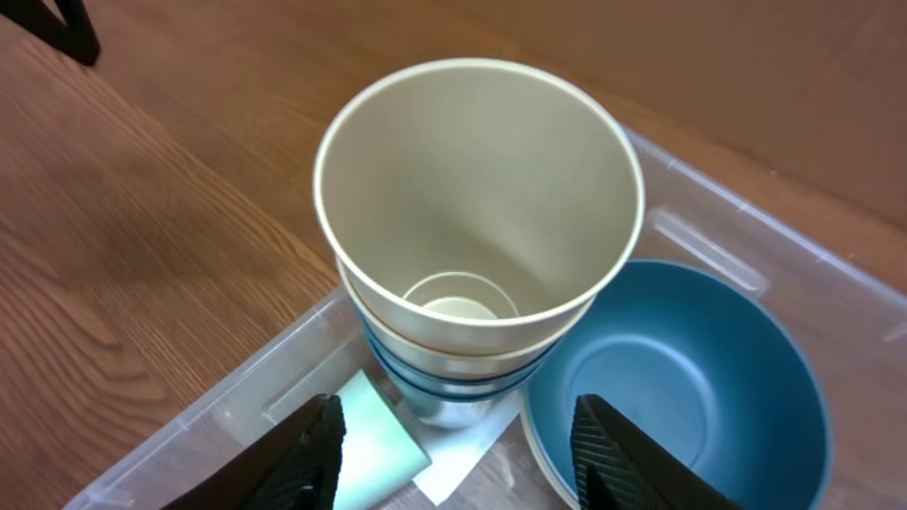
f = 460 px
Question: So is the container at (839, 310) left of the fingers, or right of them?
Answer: right

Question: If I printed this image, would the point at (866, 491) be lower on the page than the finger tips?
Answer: yes

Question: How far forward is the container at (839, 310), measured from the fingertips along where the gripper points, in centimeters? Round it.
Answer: 26

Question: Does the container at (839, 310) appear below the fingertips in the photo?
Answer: no

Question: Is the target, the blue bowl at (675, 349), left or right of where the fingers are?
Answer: right

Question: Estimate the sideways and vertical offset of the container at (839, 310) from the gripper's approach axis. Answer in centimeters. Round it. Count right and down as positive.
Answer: 33, 14

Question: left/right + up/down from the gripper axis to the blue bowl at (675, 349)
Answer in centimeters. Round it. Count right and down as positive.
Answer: 16, 13

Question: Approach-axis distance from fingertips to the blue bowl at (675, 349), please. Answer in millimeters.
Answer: 204

